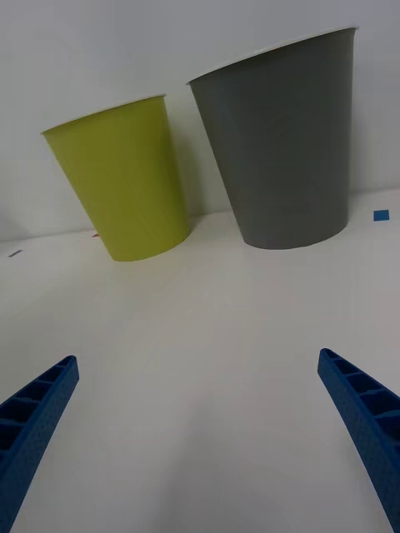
Assuming grippers parked at each side edge of the image and the closer one picks things up, will the left gripper pick up the gray bin @ x=283, y=150?
No.
If this photo were printed on thin paper and viewed from the back against a light, which side would the light green bin @ x=130, y=187 be on, right or left?
Right.
